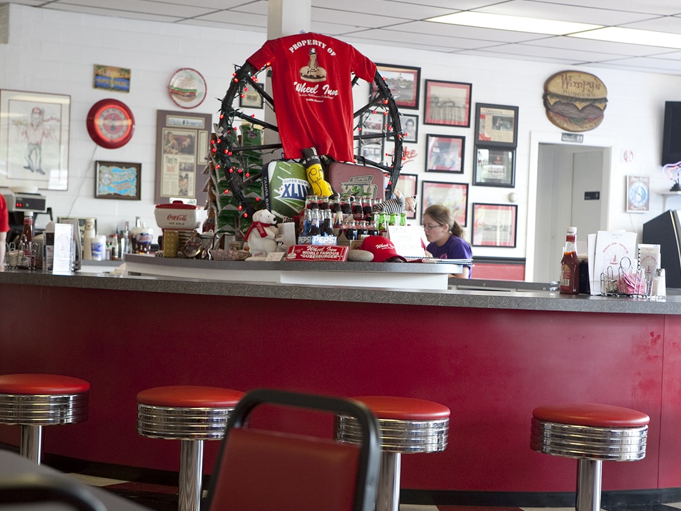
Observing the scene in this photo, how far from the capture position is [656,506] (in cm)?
382

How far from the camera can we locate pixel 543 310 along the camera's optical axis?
3623 mm

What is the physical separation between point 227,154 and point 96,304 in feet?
3.42

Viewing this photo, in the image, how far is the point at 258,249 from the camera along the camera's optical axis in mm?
4433

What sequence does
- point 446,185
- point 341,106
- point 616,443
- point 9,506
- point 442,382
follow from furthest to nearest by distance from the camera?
point 446,185 > point 341,106 > point 442,382 > point 616,443 > point 9,506

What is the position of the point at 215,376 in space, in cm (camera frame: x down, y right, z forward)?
(47, -49, 384)

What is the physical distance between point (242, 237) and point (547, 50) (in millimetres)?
4968

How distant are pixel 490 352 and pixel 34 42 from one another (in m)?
5.33

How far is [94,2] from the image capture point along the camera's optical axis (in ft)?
24.4

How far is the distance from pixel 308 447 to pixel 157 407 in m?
1.53

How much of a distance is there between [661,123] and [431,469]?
709 cm

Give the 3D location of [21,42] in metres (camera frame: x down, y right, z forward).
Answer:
(-1.64, -2.45, 7.61)

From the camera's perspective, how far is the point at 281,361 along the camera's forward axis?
3748 millimetres

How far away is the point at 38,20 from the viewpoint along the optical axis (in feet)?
25.1

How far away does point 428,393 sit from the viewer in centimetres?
366

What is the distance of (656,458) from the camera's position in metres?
3.84

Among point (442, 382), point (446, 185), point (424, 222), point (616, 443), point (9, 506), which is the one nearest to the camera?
point (9, 506)

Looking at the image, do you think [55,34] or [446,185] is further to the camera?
[446,185]

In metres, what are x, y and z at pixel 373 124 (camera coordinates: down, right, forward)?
(-1.21, 0.31, 9.02)

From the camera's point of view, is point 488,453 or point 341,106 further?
point 341,106

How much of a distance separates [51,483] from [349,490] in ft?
1.91

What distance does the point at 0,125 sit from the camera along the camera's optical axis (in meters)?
7.60

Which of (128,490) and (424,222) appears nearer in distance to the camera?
(128,490)
